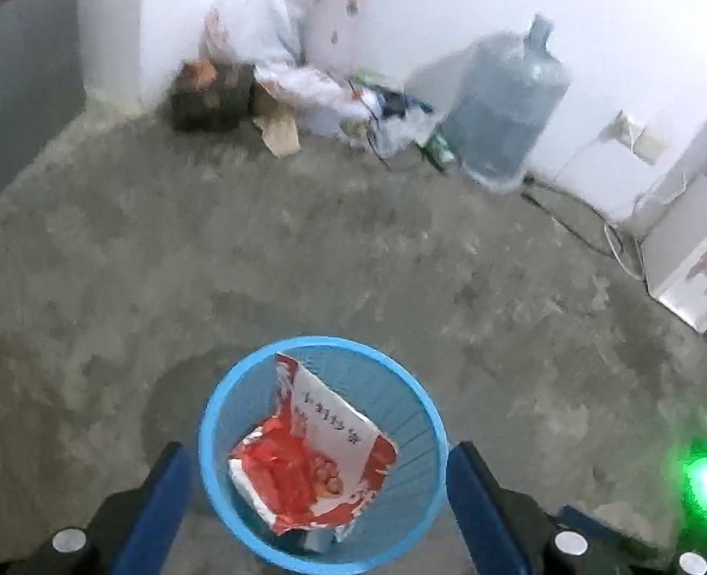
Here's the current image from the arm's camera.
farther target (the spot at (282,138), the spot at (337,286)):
The spot at (282,138).
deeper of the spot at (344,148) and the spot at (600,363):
The spot at (344,148).
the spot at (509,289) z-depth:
94.9 cm.
